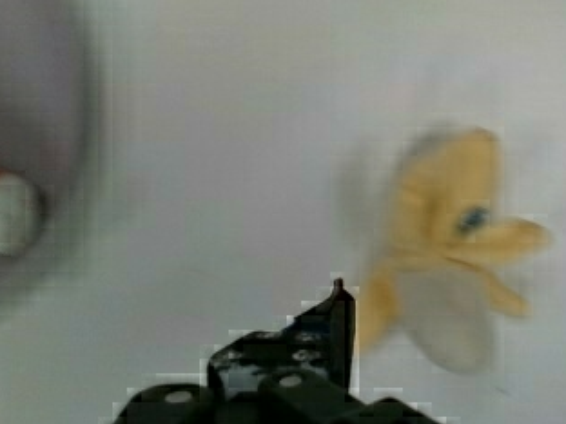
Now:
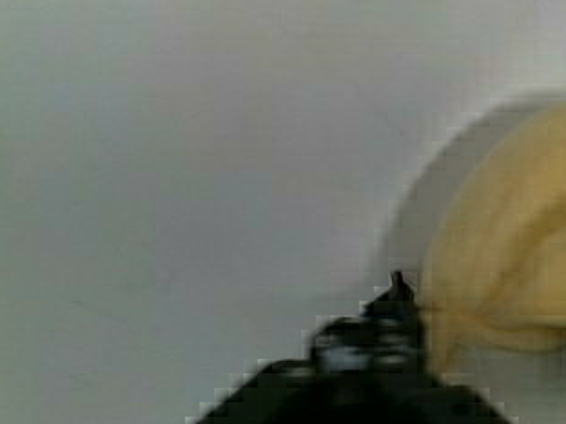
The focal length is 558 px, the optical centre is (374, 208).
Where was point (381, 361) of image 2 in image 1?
on the gripper
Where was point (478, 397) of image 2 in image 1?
on the gripper
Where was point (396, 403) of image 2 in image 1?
on the gripper
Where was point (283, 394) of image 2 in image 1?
on the gripper
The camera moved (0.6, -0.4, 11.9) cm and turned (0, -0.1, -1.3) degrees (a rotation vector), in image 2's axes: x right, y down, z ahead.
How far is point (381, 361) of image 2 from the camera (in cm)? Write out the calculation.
Match in image 1: it moves with the camera, so can't triangulate
Depth: about 10.9 cm
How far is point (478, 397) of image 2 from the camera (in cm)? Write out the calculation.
Match in image 1: it moves with the camera, so can't triangulate
Depth: about 8.8 cm
